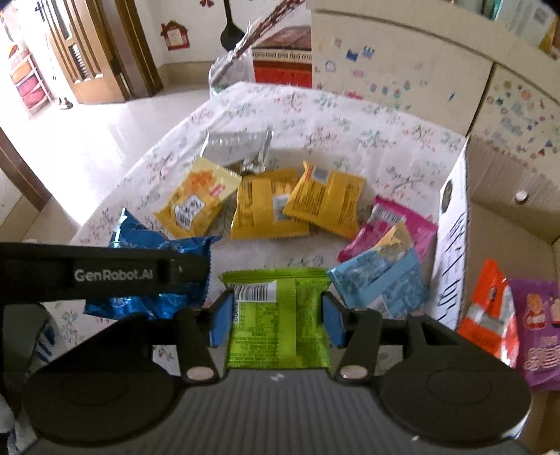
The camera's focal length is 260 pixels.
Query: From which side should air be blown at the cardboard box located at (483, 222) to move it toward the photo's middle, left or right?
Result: Right.
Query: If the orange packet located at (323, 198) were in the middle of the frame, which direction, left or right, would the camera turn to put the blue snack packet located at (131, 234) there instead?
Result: Left.
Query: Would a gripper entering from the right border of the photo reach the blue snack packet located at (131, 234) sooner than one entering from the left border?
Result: No.
